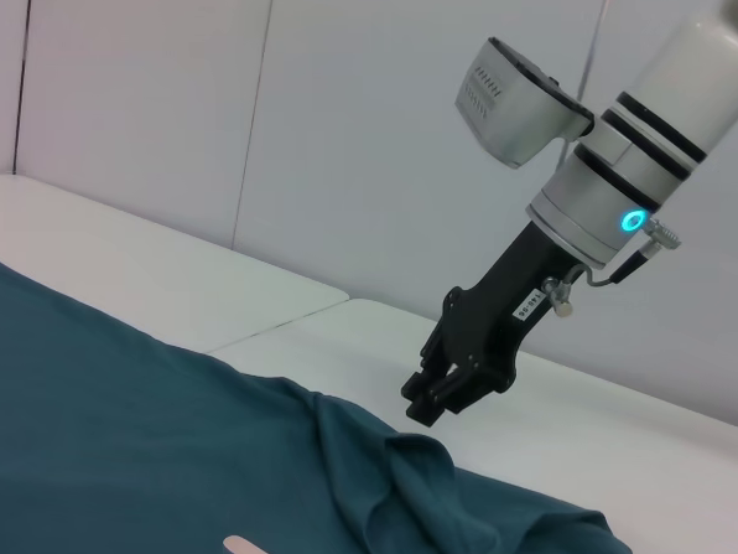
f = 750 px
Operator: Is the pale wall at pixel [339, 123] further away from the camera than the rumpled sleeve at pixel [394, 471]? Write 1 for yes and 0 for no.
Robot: 1
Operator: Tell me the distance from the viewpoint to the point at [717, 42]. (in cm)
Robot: 42.0
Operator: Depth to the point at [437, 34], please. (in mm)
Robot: 844
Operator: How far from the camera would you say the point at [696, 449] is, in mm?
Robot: 679
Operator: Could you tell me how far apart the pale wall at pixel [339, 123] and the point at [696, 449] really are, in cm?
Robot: 52.0
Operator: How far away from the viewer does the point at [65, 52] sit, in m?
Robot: 1.046
